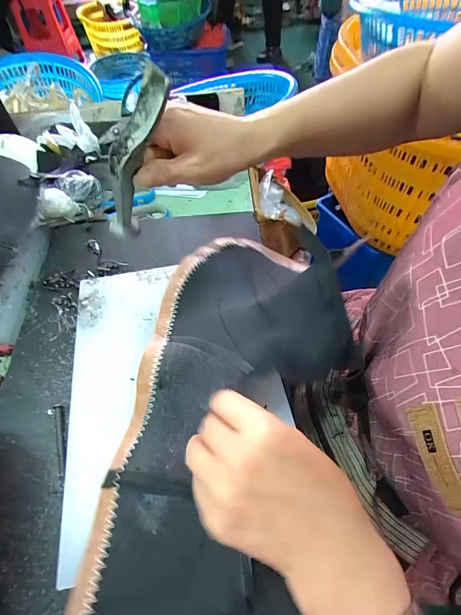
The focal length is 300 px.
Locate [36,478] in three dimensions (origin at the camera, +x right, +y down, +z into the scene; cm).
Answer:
(-18.1, 16.0, 24.9)

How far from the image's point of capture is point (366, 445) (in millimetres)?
299

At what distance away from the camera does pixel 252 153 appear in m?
0.299

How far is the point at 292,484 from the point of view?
0.449ft

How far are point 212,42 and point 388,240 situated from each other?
1.845 metres

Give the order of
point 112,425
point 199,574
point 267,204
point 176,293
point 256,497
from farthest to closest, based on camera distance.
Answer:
point 267,204, point 176,293, point 112,425, point 199,574, point 256,497

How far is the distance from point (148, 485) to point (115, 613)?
3.37 inches

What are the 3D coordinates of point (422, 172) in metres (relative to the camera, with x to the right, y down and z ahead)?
(0.367, -0.248, 0.660)

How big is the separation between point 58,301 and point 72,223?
0.502ft

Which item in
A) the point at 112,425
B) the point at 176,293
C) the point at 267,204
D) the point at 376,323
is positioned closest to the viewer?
the point at 376,323

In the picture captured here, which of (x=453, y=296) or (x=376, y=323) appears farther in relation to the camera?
(x=376, y=323)

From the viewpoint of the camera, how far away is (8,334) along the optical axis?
0.367 m

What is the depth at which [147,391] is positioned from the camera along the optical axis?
261mm

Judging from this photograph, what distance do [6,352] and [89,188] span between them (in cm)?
26.4

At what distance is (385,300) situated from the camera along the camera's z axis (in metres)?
0.237

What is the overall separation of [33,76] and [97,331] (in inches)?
48.96

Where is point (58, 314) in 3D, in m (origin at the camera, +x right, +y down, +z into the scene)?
(-0.215, 0.014, 0.367)

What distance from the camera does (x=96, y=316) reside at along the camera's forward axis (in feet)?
1.087

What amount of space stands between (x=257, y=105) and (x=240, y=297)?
3.060 ft

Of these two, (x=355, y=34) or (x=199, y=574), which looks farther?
(x=355, y=34)

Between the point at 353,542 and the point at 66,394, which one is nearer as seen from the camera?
the point at 353,542

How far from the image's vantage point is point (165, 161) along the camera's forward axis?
0.926 feet

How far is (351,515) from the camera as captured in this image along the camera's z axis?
14.4cm
